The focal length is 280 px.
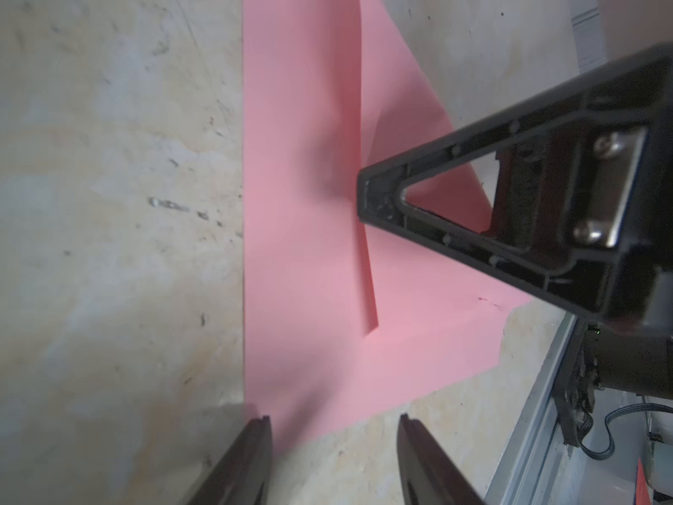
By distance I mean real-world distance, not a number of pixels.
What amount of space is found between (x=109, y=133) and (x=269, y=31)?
0.219 feet

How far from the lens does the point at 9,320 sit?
0.061 m

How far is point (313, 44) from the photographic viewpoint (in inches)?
4.60

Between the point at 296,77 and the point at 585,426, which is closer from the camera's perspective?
the point at 296,77

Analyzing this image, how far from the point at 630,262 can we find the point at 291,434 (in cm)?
11.4

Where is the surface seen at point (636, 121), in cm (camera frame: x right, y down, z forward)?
(7.0, -2.8, 7.0)

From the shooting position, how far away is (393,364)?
0.137 m

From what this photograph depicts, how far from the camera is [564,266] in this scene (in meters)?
0.083

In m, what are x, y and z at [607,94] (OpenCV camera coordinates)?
(0.065, -0.035, 0.072)

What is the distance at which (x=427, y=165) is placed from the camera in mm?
91

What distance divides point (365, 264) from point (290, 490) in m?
0.086

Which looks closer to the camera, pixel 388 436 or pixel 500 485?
pixel 388 436

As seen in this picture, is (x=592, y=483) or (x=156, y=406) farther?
(x=592, y=483)

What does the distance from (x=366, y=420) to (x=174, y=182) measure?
0.384 ft

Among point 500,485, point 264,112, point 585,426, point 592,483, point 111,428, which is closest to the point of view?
point 111,428

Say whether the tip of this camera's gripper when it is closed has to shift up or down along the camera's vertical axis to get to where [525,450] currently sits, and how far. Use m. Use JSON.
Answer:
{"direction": "down", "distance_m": 0.092}

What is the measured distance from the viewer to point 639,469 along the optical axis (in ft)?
1.591

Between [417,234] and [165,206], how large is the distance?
78mm

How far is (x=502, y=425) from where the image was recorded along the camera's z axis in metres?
0.208

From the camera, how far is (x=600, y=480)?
347 mm

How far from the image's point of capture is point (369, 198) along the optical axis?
0.307 feet

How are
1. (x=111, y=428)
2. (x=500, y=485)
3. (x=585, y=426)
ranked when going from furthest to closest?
(x=585, y=426) > (x=500, y=485) > (x=111, y=428)

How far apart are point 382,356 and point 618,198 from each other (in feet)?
0.315

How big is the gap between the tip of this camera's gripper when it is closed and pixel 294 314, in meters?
0.037

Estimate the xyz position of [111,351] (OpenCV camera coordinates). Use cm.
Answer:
(-6.0, 2.4, 7.1)

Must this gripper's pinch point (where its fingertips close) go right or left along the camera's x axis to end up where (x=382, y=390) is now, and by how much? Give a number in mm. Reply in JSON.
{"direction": "right", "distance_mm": 25}

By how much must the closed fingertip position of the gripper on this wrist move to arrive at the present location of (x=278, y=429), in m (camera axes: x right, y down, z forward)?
(-0.017, 0.005, 0.005)
